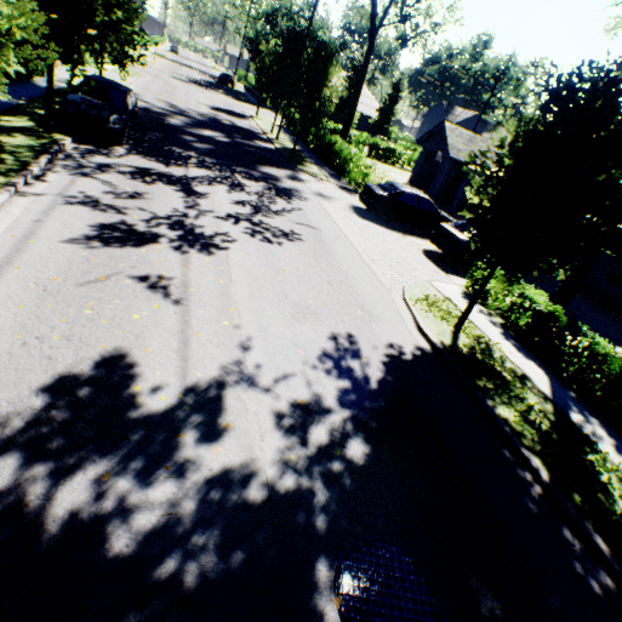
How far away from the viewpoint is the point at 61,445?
165 inches

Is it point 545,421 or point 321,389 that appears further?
point 545,421

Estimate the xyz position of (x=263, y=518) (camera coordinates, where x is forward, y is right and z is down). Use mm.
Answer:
(4254, -483, 2148)

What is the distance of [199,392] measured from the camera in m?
5.38

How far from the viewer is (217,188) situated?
13068 millimetres

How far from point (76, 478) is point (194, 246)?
5.83m

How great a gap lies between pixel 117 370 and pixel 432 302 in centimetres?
801

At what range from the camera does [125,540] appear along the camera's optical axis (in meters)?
3.69

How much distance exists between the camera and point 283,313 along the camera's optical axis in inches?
306

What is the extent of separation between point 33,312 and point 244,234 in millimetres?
5685

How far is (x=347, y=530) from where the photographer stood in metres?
4.45

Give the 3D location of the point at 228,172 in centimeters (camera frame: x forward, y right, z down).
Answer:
(1521, -326, -554)

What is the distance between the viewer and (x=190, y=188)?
12.2 meters

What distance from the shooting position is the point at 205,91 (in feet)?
126

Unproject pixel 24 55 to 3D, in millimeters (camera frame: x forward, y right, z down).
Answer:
(5365, -4017, -3610)

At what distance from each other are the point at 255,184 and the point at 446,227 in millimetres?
7712

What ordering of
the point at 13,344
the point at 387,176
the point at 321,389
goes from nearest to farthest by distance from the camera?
the point at 13,344
the point at 321,389
the point at 387,176

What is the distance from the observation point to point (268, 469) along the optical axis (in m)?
4.74

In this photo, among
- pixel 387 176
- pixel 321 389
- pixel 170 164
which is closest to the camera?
pixel 321 389

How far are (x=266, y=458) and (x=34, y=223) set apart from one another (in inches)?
254

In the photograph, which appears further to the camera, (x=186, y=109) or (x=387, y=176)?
(x=387, y=176)

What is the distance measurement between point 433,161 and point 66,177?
26.5 m

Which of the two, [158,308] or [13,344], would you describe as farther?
[158,308]
